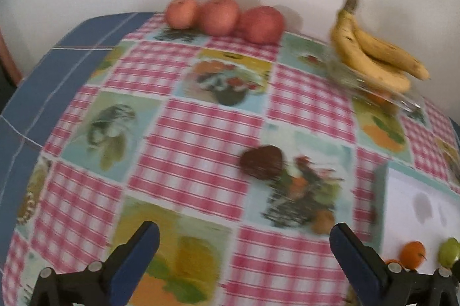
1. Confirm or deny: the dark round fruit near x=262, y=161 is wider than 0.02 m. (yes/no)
Yes
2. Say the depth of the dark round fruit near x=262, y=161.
0.192 m
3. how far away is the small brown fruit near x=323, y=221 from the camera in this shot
0.197 m
